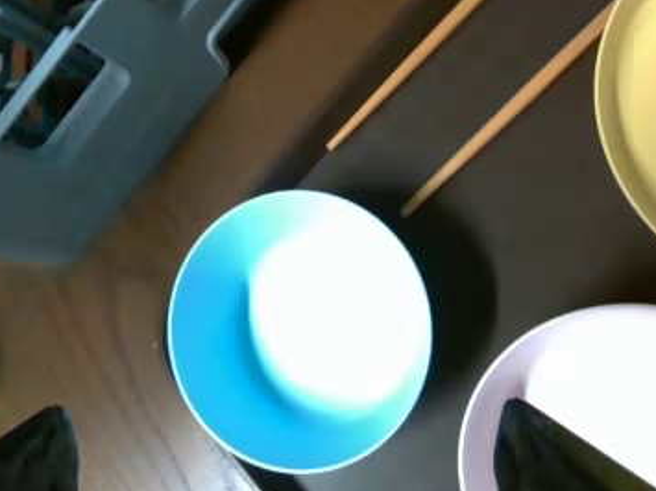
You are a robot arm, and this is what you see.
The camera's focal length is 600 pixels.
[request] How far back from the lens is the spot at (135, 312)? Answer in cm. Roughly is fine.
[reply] That's 34 centimetres.
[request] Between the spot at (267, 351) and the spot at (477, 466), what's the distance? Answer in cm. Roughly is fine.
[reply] They're about 12 centimetres apart.
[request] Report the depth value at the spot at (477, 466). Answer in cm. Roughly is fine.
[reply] Around 23 centimetres.
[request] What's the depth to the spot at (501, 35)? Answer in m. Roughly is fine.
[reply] Maybe 0.29 metres.
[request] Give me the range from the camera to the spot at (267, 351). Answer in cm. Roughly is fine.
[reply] Its depth is about 30 centimetres.
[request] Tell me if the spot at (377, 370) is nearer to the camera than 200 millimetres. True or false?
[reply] False.
